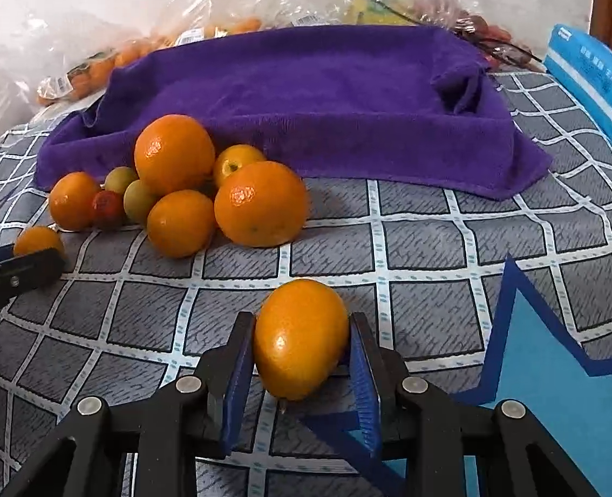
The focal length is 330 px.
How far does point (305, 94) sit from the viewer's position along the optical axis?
249mm

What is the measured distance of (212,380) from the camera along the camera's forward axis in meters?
0.078

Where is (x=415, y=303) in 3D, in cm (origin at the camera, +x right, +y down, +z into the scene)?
(4.4, 2.2, 12.9)

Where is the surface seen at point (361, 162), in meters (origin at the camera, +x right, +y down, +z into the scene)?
(0.030, -0.046, 0.174)

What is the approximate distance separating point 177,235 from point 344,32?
273mm

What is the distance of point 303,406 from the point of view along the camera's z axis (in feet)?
0.349

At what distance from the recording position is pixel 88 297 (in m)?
0.148

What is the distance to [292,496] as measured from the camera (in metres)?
0.083

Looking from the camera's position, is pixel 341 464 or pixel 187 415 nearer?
pixel 187 415

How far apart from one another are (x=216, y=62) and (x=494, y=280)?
1.101 ft

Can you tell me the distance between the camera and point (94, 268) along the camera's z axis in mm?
160

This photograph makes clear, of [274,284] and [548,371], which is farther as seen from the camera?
[274,284]

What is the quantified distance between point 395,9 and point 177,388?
395 mm

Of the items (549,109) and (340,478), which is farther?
(549,109)

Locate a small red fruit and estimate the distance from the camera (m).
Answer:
(108, 208), 0.171 m

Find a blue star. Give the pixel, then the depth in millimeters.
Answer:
(565,383), 92 millimeters

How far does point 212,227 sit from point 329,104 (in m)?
0.139

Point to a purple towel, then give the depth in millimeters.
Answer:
(323, 103), 236 millimeters

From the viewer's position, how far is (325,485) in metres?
0.085

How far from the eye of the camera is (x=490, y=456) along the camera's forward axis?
0.057 m
